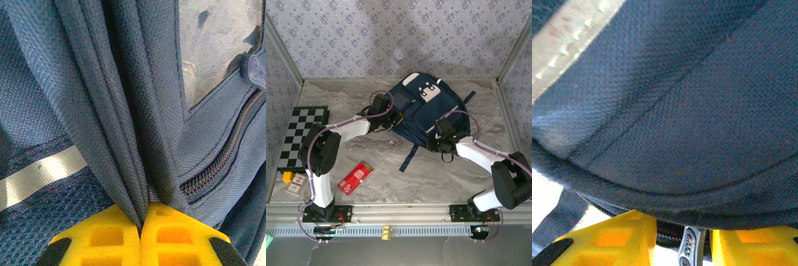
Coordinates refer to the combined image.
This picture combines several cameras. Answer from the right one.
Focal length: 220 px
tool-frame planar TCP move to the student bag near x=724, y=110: 1 centimetre to the right and 5 centimetres up
